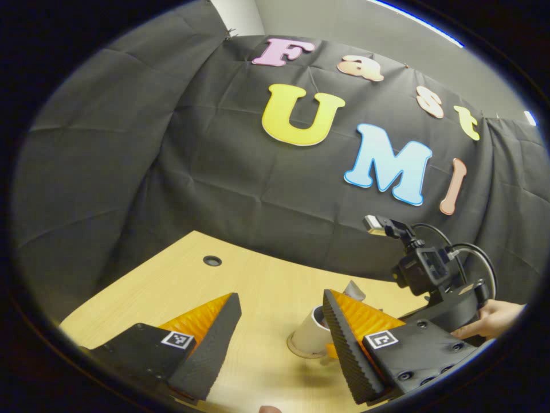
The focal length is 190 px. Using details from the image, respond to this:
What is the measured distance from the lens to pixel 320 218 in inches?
32.57

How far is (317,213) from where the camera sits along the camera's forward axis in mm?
826

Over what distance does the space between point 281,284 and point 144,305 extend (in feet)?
1.400

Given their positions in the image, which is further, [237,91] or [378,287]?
[237,91]

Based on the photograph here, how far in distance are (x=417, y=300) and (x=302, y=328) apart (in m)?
0.694

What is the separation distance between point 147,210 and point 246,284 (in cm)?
80.6

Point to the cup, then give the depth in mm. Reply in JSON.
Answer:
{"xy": [309, 338], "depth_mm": 265}

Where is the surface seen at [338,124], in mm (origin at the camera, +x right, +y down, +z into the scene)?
(301, -459, 775)

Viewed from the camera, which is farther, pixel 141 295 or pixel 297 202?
pixel 297 202

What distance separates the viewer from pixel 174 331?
68 millimetres

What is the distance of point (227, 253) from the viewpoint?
2.160 feet

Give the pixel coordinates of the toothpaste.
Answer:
[353,289]

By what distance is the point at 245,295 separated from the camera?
45.4cm

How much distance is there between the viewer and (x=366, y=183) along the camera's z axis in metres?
0.792

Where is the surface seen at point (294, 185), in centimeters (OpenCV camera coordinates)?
(8.6, -10.8, 82.5)

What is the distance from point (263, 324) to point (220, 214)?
62.4cm

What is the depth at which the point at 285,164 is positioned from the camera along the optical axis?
2.682 ft

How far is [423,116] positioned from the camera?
0.702 metres

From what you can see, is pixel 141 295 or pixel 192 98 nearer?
pixel 141 295
